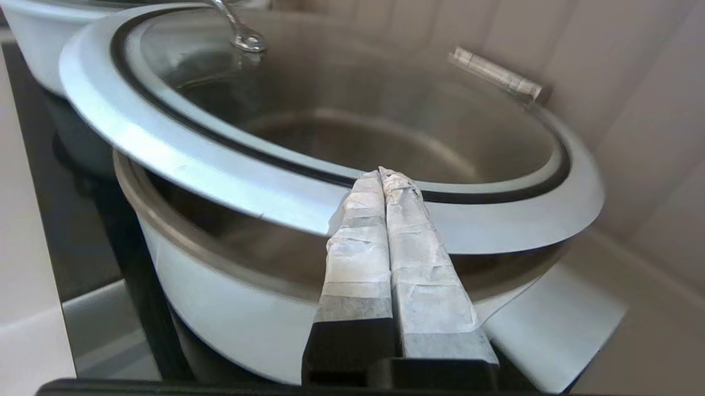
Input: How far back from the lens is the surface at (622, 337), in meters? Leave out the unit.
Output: 0.278
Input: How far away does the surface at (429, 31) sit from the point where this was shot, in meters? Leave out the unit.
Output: 0.444
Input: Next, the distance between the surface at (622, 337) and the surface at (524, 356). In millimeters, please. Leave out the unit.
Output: 170
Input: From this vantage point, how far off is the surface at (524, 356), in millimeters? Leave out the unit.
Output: 174
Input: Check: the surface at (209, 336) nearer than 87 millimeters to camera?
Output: Nope.
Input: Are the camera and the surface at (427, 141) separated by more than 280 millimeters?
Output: Yep.
